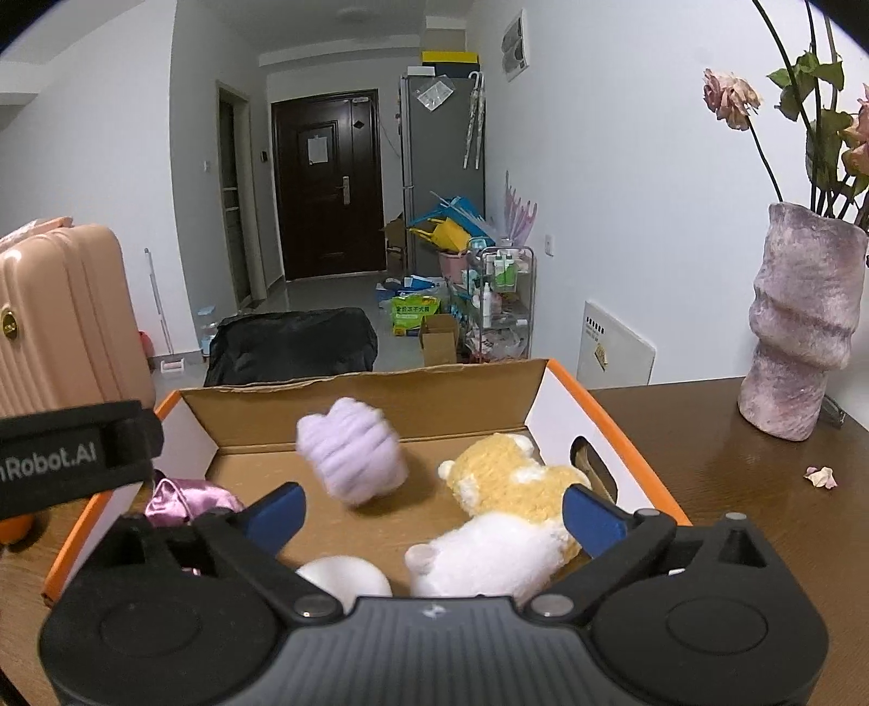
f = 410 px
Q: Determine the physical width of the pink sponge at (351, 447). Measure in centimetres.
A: 5.9cm
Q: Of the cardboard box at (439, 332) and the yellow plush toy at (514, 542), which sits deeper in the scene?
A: the cardboard box
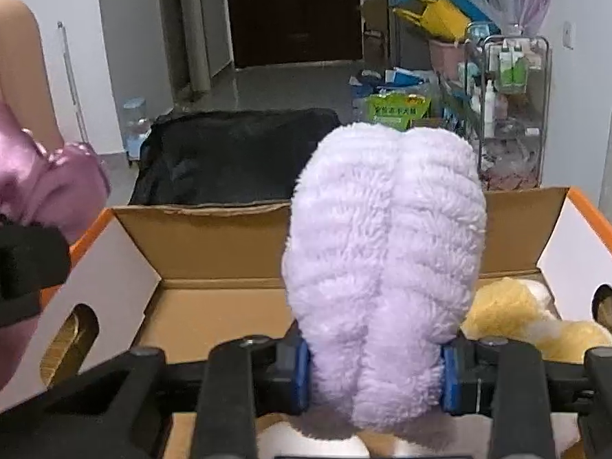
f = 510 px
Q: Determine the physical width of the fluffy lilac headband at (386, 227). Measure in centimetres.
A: 4.5cm
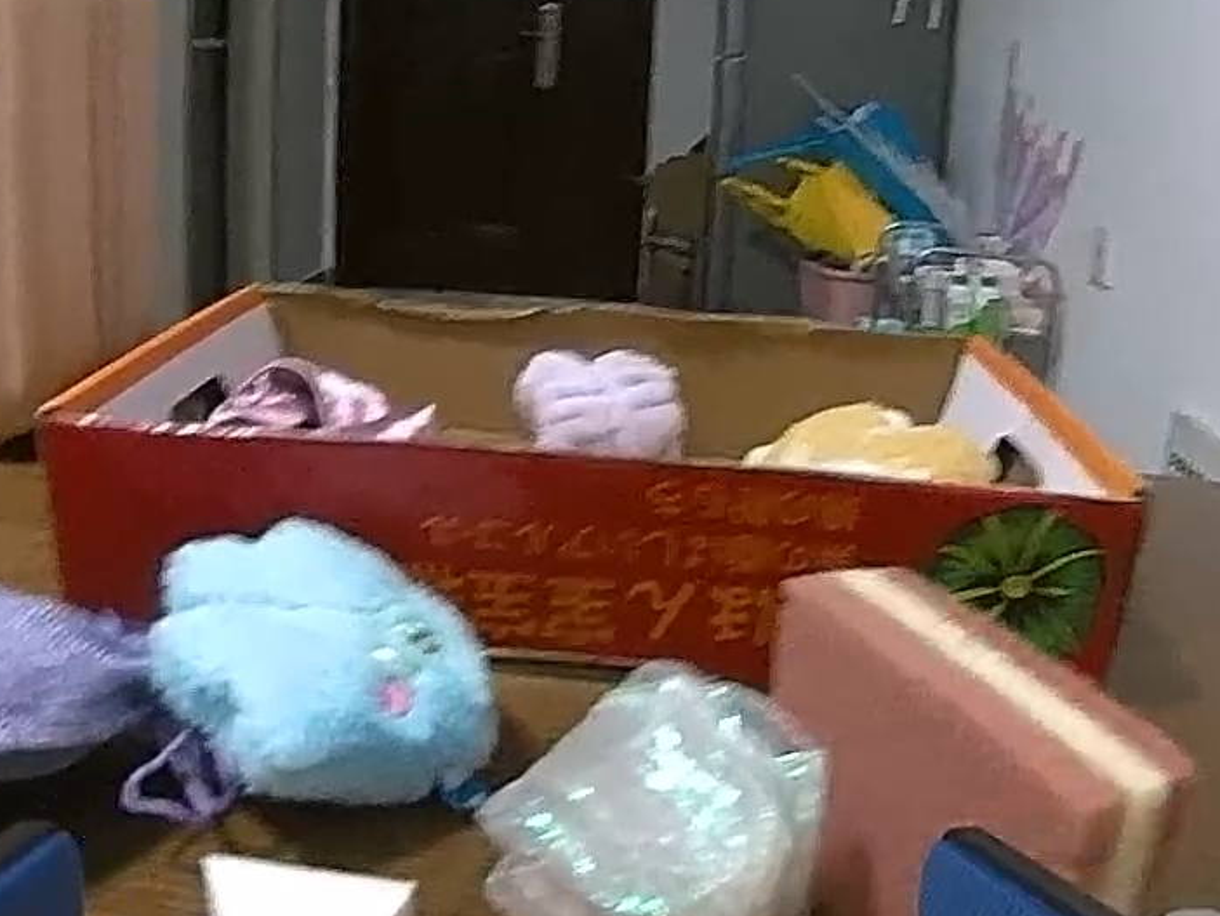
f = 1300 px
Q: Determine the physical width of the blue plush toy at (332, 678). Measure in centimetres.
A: 8.2cm
